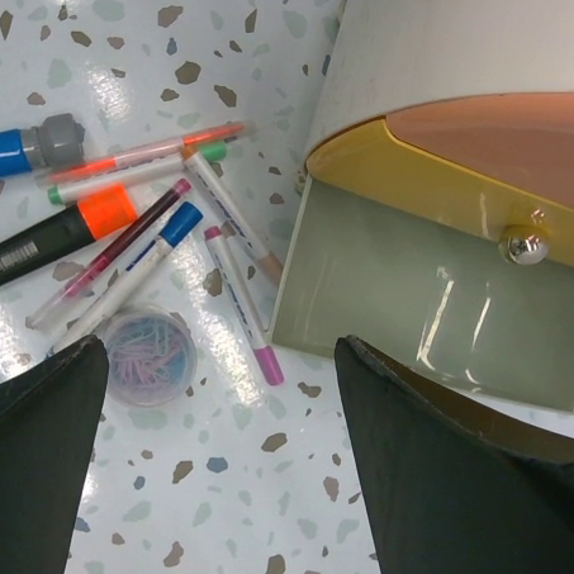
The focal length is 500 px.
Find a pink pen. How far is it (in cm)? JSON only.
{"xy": [52, 311], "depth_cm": 33.3}
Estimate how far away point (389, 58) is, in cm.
19.5
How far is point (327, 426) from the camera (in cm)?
38.2
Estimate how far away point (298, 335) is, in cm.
37.1
